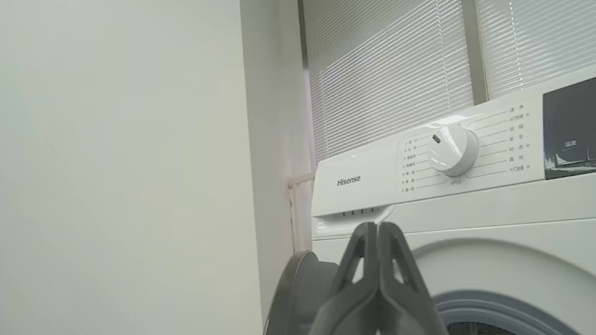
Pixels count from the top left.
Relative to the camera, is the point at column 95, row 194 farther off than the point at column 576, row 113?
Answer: yes
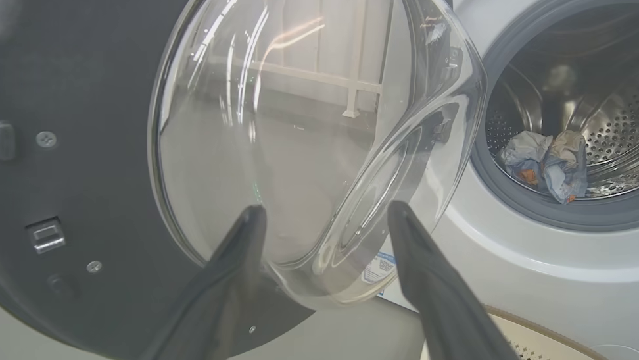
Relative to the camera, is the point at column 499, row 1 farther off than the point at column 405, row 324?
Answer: no
